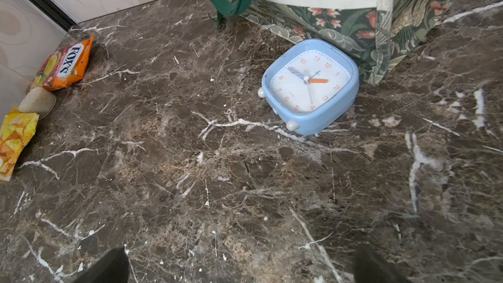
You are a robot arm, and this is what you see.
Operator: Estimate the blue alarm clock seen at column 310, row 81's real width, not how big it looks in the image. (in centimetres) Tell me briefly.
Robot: roughly 9.3 cm
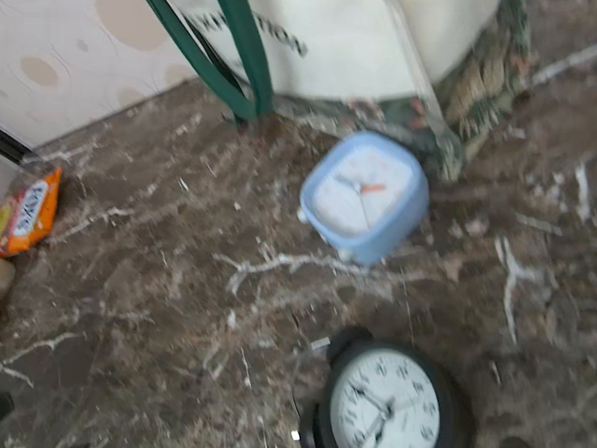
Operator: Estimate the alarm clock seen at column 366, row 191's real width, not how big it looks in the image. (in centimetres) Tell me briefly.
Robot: roughly 9.2 cm
